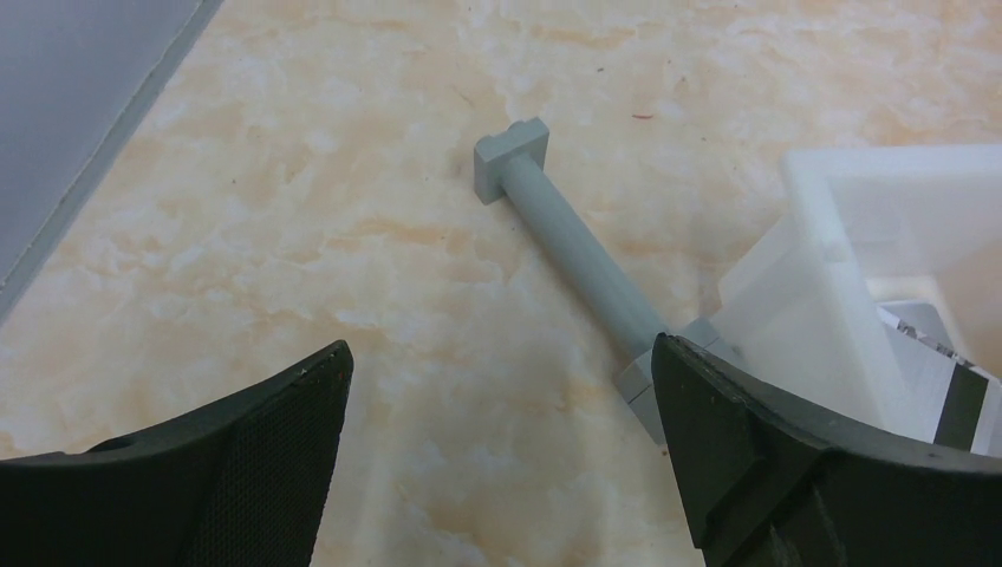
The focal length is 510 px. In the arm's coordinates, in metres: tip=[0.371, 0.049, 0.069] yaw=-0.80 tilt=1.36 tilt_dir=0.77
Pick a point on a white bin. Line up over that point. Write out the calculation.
White bin: at (889, 230)
Going straight down, the gripper lands at: (503, 398)
Gap right in the picture ≈ 0.134 m
Gap up in the picture ≈ 0.049 m
Picture right, in the arm's axes = (cos(yaw), sin(yaw)) = (cos(-0.80), sin(-0.80)) = (0.697, -0.717)
Picture up, in the arm's axes = (-sin(yaw), cos(yaw)) = (0.717, 0.697)
Move = gap right × picture right + gap up × picture up = 0.134 × (0.697, -0.717) + 0.049 × (0.717, 0.697) = (0.129, -0.062) m
Target = tip + move = (0.371, 0.049) + (0.129, -0.062) = (0.500, -0.013) m
Distance to move = √(0.129² + (-0.062)²) = 0.143 m
Lined up before moving (within 0.02 m)? 0.143 ≥ 0.02, so no
